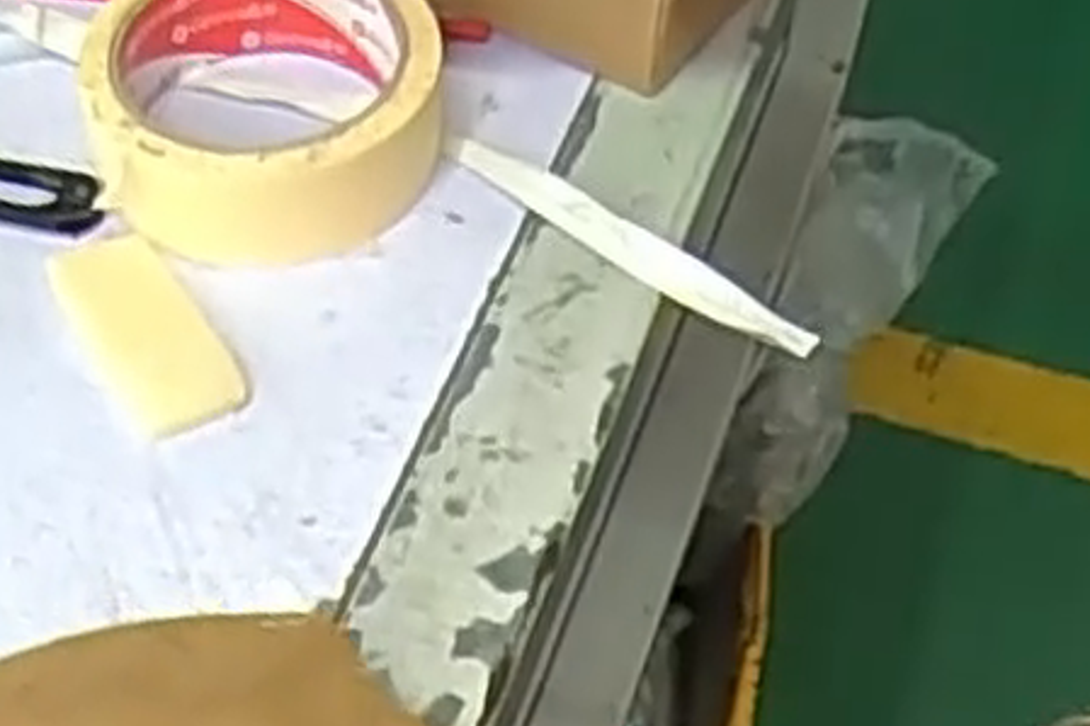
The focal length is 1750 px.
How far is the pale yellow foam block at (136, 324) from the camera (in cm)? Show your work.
Opposite edges: (74, 243), (207, 424)
Real span ≈ 5.8 cm
Apparent span = √((207 − 74)² + (424 − 243)²) = 225 px
Distance = focal length × real span / apparent span = 1750 × 5.8 / 225 = 45.1 cm
